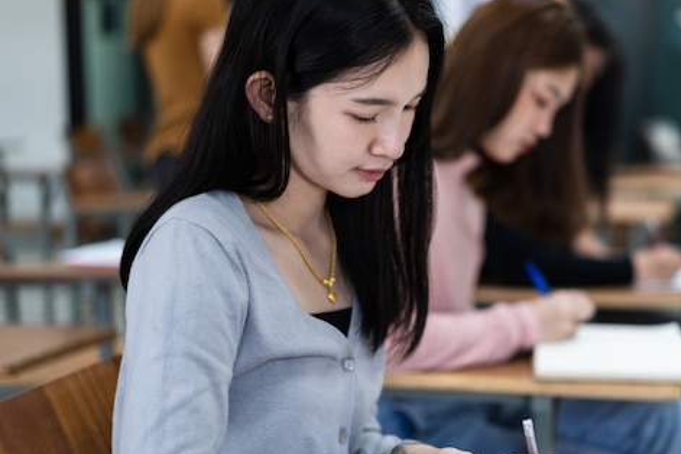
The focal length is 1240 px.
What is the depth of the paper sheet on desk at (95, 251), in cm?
303.3
